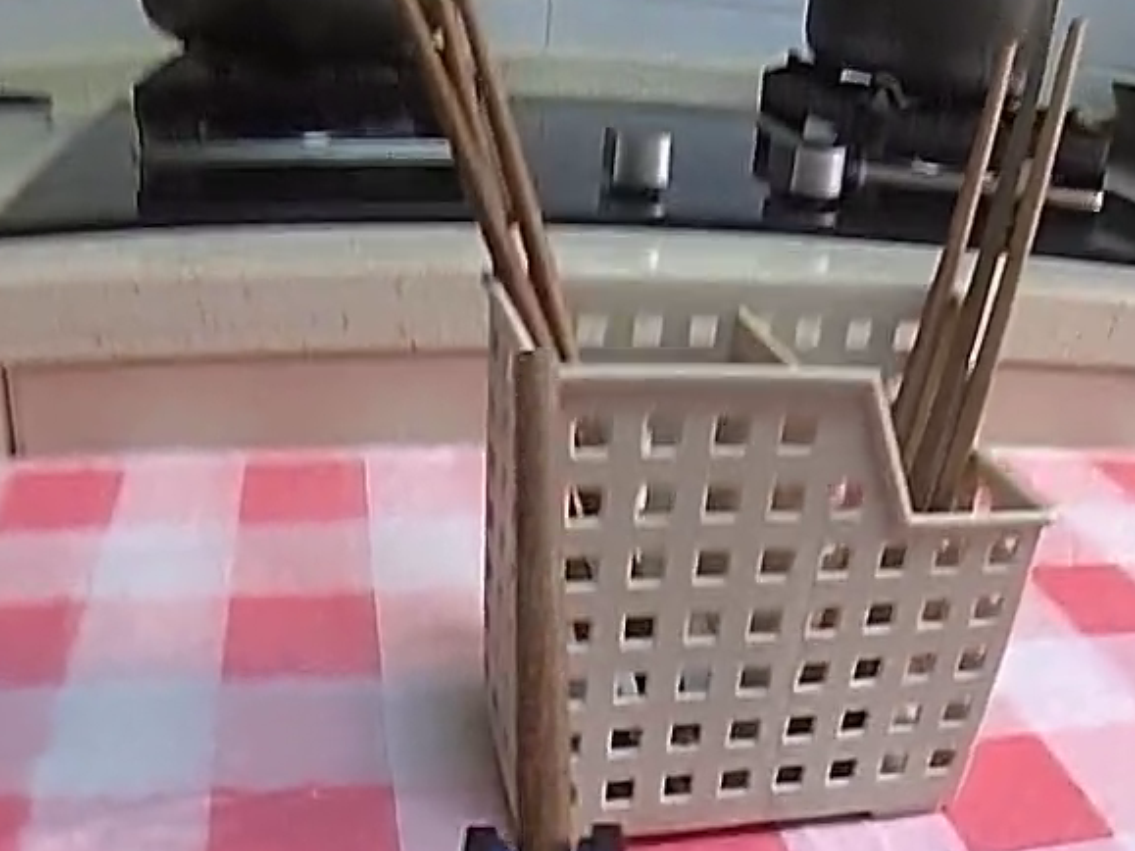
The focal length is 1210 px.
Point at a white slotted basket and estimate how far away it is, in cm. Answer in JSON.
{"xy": [785, 638], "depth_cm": 31.5}
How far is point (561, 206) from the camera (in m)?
0.616
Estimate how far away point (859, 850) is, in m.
0.348
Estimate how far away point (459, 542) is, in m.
0.501
